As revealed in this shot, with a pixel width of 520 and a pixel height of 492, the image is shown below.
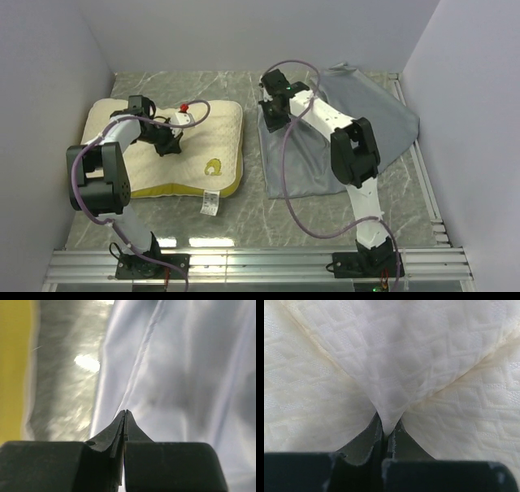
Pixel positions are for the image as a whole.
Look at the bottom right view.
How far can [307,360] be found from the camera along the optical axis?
0.459ft

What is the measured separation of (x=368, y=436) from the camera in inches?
3.95

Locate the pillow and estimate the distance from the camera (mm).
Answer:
(443, 342), 122 mm

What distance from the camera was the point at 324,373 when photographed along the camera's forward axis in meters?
0.14

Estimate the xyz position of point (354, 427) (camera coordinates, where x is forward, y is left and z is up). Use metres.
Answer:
(0.153, 0.027, -0.022)

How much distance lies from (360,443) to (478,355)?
0.09 m

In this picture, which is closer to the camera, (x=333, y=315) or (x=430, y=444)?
(x=333, y=315)

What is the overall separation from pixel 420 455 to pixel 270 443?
0.16 metres

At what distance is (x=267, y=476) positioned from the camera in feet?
0.11

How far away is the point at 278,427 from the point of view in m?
0.16

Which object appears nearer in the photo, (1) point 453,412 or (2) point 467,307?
(2) point 467,307

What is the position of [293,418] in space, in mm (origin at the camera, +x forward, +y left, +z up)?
(155, 71, -16)

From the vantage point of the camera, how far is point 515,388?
12.8 centimetres

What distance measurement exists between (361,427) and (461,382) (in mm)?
76

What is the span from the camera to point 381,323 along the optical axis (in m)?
0.12

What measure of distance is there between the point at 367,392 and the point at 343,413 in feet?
0.09

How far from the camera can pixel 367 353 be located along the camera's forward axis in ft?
0.41
